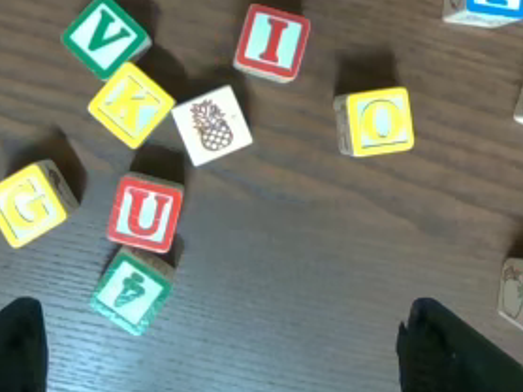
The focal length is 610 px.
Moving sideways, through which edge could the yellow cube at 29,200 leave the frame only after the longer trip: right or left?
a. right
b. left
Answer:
a. right
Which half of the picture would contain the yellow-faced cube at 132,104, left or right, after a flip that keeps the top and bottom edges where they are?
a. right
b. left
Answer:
a. right
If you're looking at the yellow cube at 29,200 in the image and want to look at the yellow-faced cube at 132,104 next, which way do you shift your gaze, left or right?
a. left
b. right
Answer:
b. right
